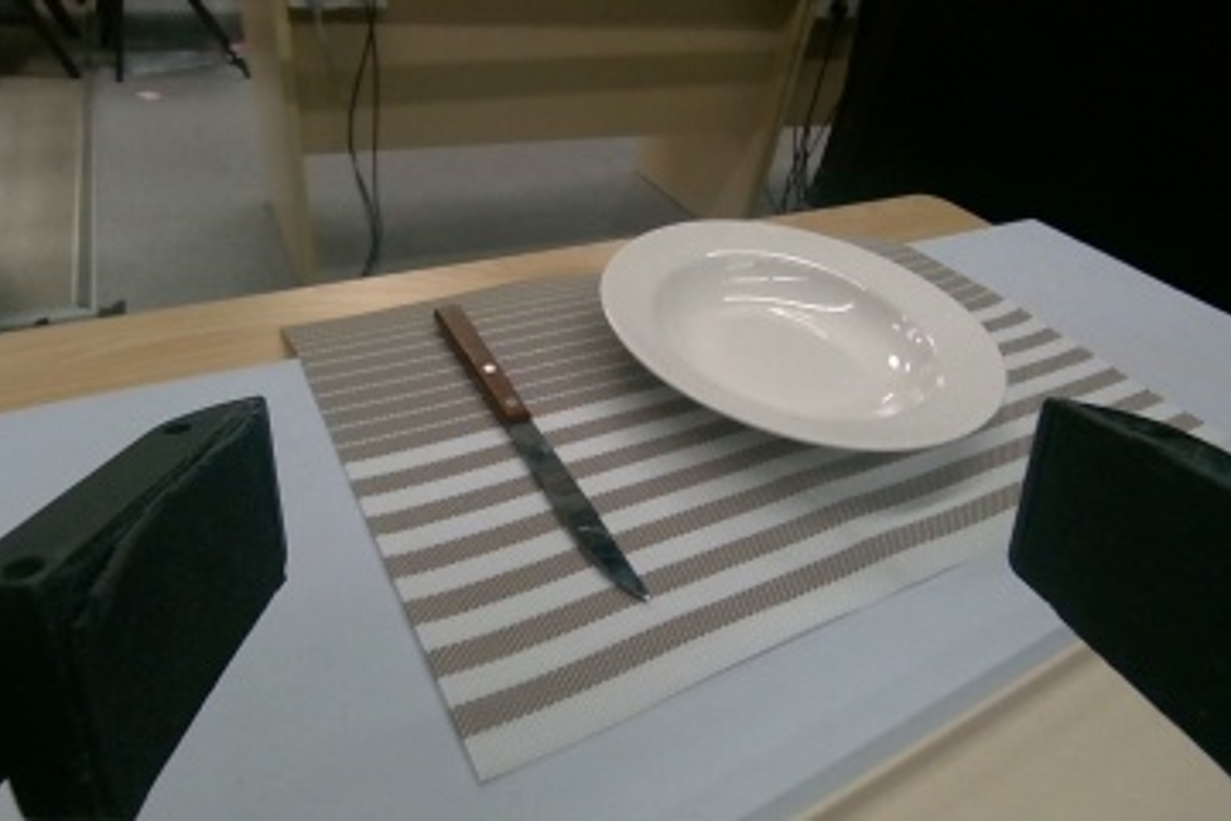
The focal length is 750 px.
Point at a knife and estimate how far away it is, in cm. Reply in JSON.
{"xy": [535, 449], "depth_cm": 34.0}
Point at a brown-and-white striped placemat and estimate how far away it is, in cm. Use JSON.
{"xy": [665, 566], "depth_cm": 30.0}
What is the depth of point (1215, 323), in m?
0.523
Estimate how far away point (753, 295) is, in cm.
45.3
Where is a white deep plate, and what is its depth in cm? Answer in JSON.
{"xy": [801, 326], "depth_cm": 44.2}
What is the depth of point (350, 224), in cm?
191.1
